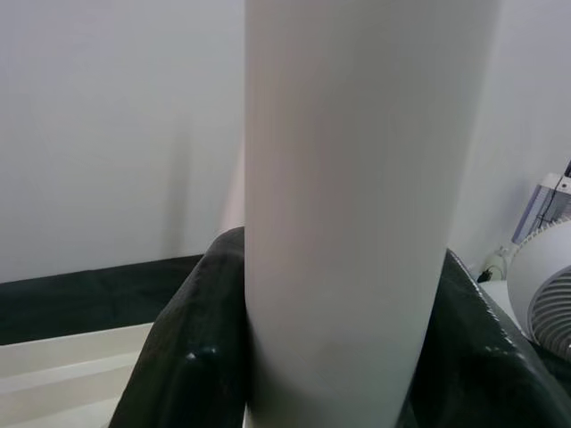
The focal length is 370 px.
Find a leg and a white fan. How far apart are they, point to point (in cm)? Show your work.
Leg: at (356, 204), depth ≈ 5.3 cm
White fan: at (540, 284), depth ≈ 57.1 cm
Gap across the image ≈ 40.1 cm
Depth gap = 57.1 - 5.3 = 51.8 cm
Distance = √(gap across the image² + depth gap²) = √(40.1² + 51.8²) = 65.5 cm
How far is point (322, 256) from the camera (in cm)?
5.4
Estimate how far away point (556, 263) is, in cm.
56.0
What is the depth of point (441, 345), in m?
0.058
